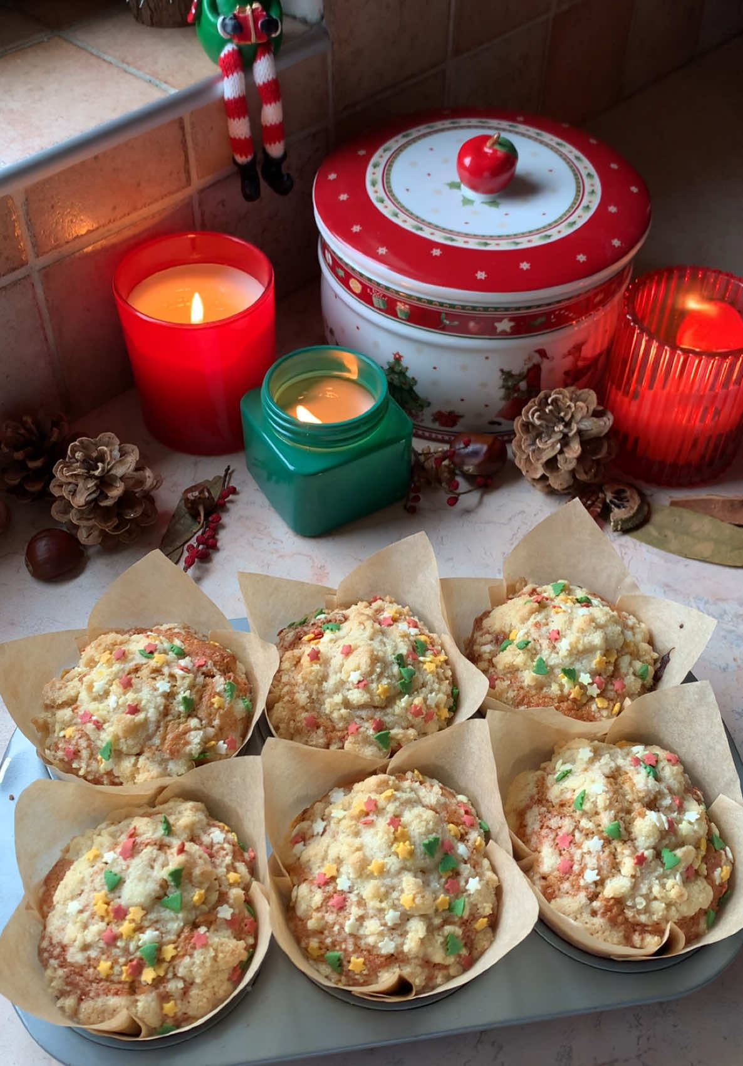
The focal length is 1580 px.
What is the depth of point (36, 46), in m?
0.798
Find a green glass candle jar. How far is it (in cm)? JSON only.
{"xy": [326, 438], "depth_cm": 73.1}
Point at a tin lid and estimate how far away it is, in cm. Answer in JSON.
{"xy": [470, 227], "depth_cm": 76.0}
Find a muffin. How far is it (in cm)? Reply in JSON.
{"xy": [150, 919], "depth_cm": 58.7}
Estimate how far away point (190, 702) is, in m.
0.633
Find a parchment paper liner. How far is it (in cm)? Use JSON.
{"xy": [344, 768], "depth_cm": 62.4}
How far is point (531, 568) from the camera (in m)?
0.699
